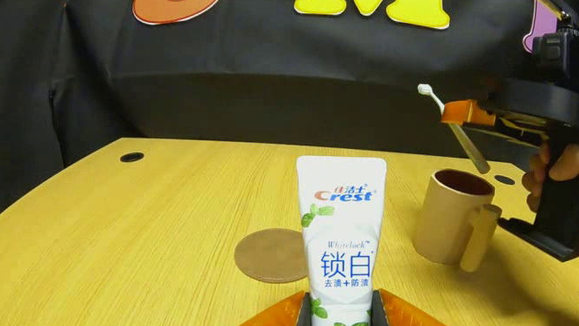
Of the pair the point at (252, 132) and the point at (503, 252), the one farther out is the point at (252, 132).
Of the pair the point at (186, 182) and the point at (278, 317), the one farther out is the point at (186, 182).
Of the pair the point at (331, 222) and the point at (264, 197), the one farther out is the point at (264, 197).
The z-distance from the camera to the point at (109, 241) is 26.0 cm.
